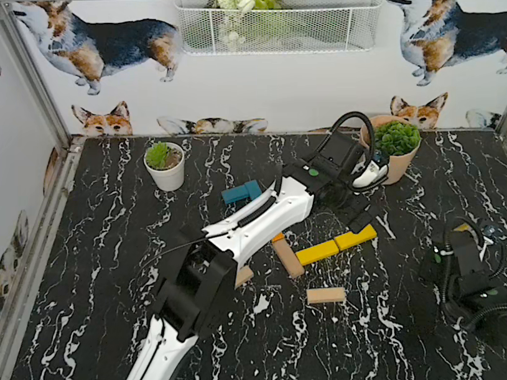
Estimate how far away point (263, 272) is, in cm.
98.4
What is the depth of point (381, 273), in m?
0.979
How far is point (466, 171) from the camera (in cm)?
116.3
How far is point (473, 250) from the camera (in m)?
0.694
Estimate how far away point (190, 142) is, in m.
1.230
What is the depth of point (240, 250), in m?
0.591
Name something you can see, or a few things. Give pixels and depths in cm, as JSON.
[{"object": "white small plant pot", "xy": [165, 163], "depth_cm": 106.7}, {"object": "small green plant", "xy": [157, 153], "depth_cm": 105.3}]
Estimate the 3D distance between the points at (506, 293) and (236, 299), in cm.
49.9
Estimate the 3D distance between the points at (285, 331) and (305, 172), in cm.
35.6
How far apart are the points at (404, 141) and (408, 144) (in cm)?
1.1
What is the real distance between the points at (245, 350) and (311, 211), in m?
0.343
